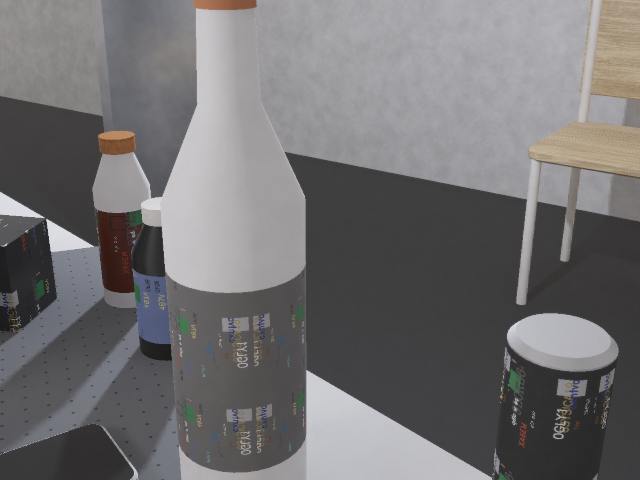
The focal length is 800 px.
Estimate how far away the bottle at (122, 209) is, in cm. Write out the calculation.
Actual size: about 15.6 cm
Opposite edges: (122, 131), (122, 307)
Size in the image = 307 - 131 = 176 px
Depth = focal length * actual size / size in the image = 800 * 15.6 / 176 = 70.9 cm
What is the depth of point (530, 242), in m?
2.23
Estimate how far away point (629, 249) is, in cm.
268.5
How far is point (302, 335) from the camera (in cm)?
43.7
